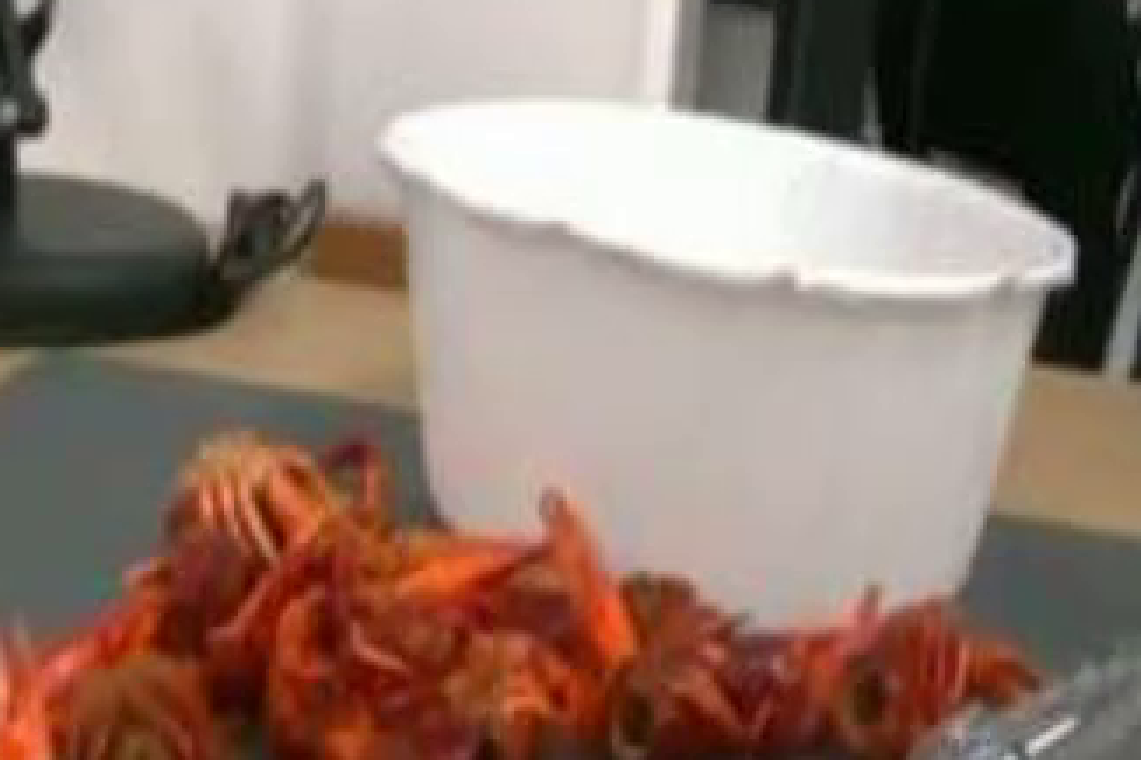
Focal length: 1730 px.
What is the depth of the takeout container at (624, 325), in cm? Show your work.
Physical span ≈ 18.2 cm
Endpoints: (410, 260), (1002, 441)
Span in pixels = √((1002 − 410)² + (441 − 260)²) = 619 px
Distance from the camera = focal length × physical span / span in pixels = 1730 × 18.2 / 619 = 50.9 cm
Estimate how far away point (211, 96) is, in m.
0.85
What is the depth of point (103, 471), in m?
0.56
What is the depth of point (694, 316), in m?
0.46
